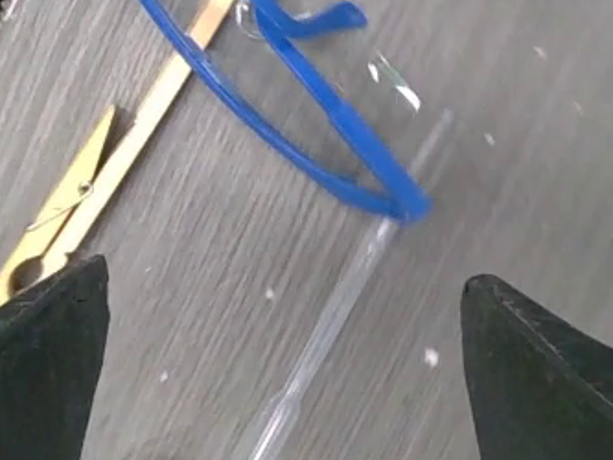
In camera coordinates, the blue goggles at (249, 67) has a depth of 27.8 centimeters.
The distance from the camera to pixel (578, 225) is 28.4 centimeters.
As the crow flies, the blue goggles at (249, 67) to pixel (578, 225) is 13.0 centimeters.
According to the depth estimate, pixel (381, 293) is 28.8 centimeters from the camera.
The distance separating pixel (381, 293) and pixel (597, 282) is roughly 7.7 centimeters.
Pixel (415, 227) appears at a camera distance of 28.5 centimeters.
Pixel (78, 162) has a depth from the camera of 26.7 centimeters.
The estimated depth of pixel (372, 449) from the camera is 29.5 centimeters.
